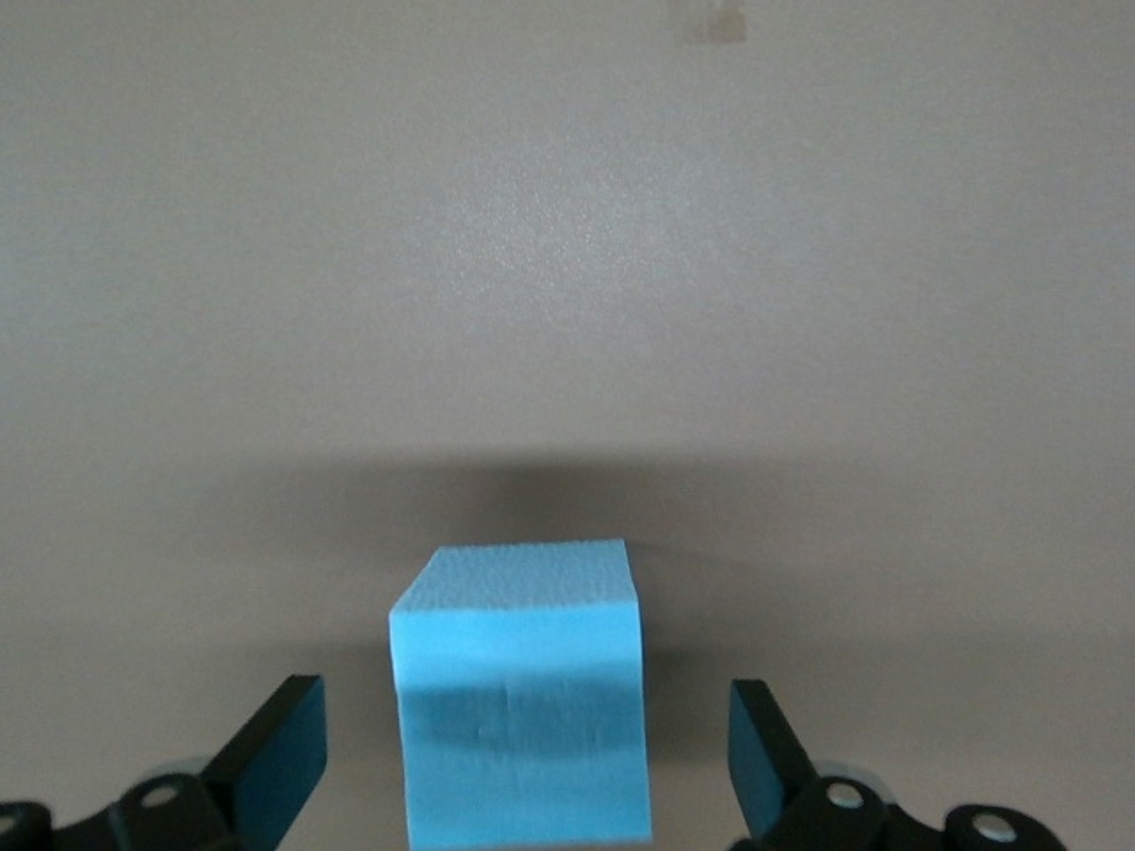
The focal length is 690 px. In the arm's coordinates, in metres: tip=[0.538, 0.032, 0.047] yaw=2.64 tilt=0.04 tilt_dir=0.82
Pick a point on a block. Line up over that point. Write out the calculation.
Block: pixel (518, 692)
Where the gripper would land: (529, 692)
Gap right in the image ~ 0.000 m
Gap up in the image ~ 0.010 m
Image right, in the arm's axes = (cos(yaw), sin(yaw)) = (cos(2.64), sin(2.64)) = (-0.877, 0.481)
Image up, in the arm's axes = (-sin(yaw), cos(yaw)) = (-0.481, -0.877)
Move = gap right * image right + gap up * image up = 0.000 * (-0.877, 0.481) + 0.010 * (-0.481, -0.877) = (-0.005, -0.009) m
Target = tip + move = (0.538, 0.032) + (-0.005, -0.009) = (0.533, 0.023) m
Length of the move = sqrt((-0.005)**2 + (-0.009)**2) = 0.010 m
Already lined up (within 0.02 m)? 0.010 < 0.02, so yes
